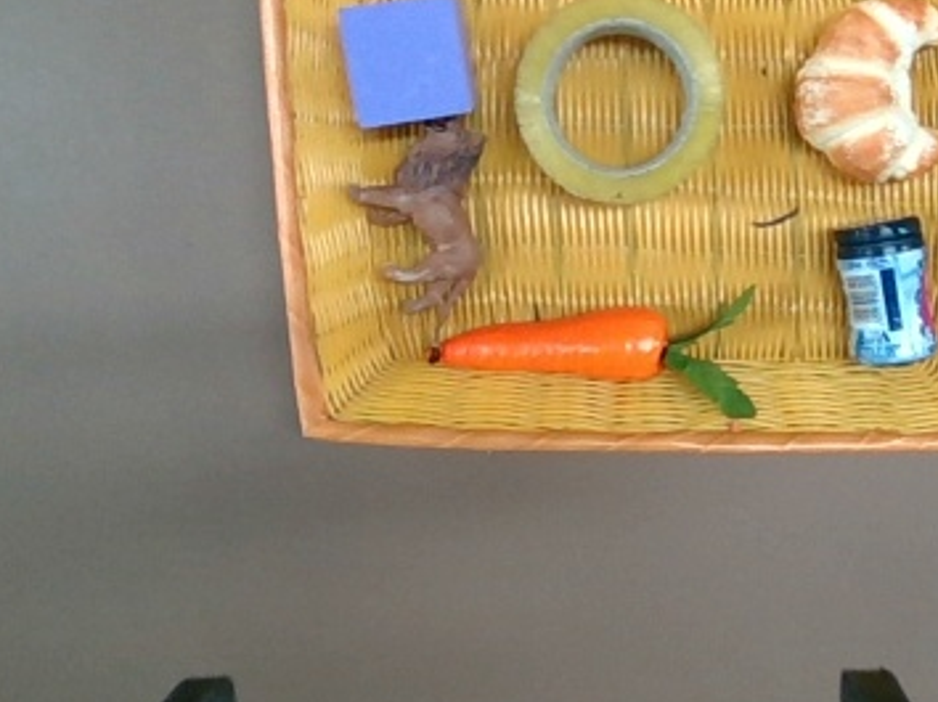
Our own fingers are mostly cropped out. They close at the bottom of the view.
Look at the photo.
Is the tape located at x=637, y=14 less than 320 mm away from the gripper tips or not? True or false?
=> false
